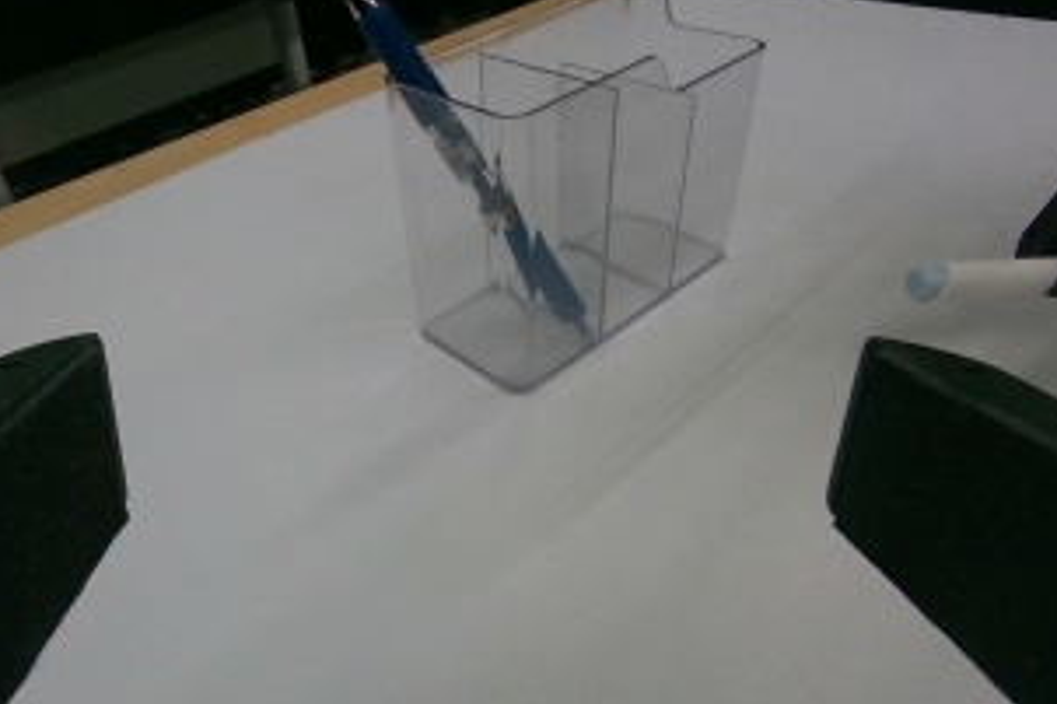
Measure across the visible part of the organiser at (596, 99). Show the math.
Physical span ≈ 13.5 cm
Edges: (411, 253), (750, 111)
Apparent span = √((750 - 411)² + (253 - 111)²) = 368 px
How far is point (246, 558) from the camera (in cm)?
23.7
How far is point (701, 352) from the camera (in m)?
0.284
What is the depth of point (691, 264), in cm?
30.9
